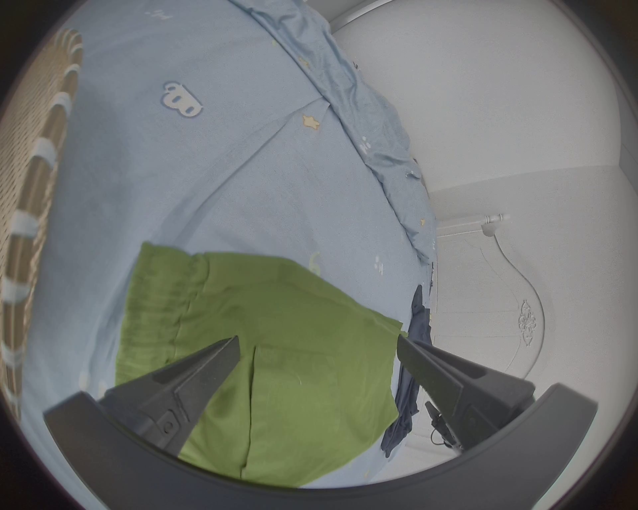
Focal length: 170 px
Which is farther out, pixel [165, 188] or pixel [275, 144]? I think pixel [275, 144].
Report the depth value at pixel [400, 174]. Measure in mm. About 447mm.
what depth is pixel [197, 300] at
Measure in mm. It's roughly 111mm from the lens.
